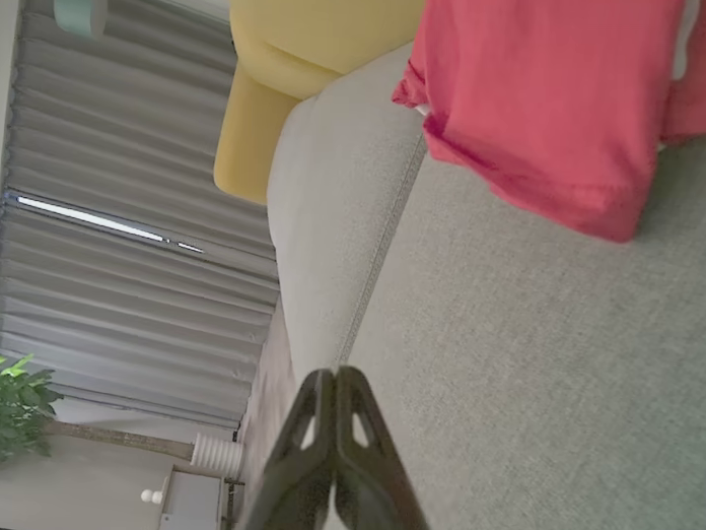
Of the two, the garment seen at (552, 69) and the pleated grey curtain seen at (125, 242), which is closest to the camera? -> garment
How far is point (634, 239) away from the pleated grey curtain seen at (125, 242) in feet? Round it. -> 13
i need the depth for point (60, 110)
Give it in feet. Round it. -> 11
